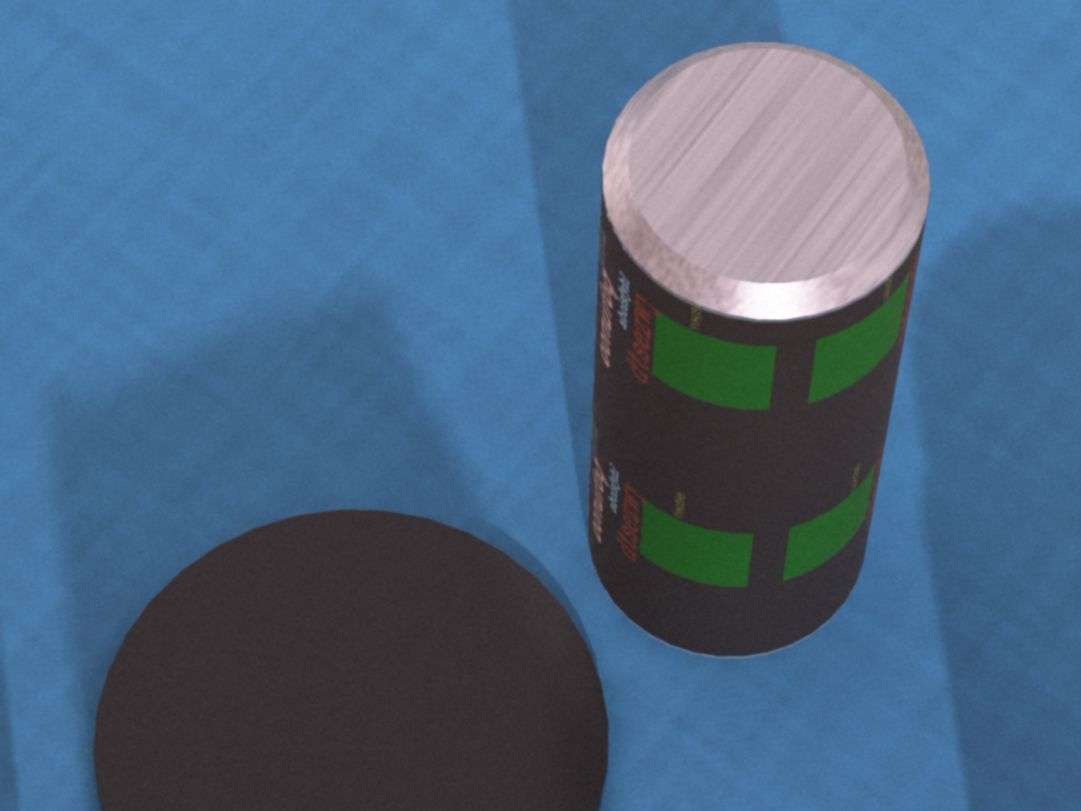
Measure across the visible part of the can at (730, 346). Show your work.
Physical span ≈ 5.2 cm
Endpoints: (596, 322), (896, 377)
Span in the image = √((896 - 596)² + (377 - 322)²) = 305 px
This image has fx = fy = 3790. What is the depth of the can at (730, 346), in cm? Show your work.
Depth = focal length × physical span / span in the image = 3790 × 5.2 / 305 = 64.6 cm
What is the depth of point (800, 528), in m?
0.67
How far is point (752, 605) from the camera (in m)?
0.69
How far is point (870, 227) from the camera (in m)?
0.60
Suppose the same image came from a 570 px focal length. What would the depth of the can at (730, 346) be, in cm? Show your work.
Depth = focal length × physical span / span in the image = 570 × 5.2 / 305 = 9.7 cm
